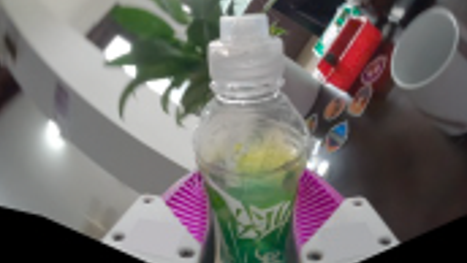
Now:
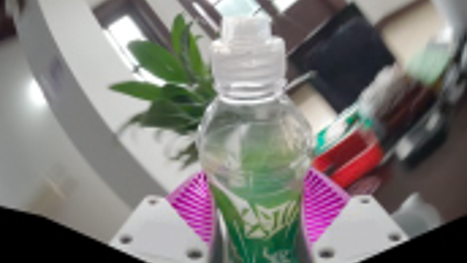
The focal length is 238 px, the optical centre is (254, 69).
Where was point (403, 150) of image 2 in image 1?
[398, 13]
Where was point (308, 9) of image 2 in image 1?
out of view
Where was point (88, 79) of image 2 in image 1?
[92, 91]
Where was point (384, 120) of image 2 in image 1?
[371, 2]
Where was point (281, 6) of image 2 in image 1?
out of view
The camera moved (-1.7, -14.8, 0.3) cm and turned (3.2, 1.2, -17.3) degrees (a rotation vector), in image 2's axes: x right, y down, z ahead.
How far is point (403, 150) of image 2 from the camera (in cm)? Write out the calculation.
Match in image 1: (398, 13)
Lens distortion: too large to triangulate
Depth by eye ≈ 35.1 cm
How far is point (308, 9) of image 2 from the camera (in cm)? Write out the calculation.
Match in image 1: out of view, so can't triangulate
Depth by eye ≈ 350.3 cm
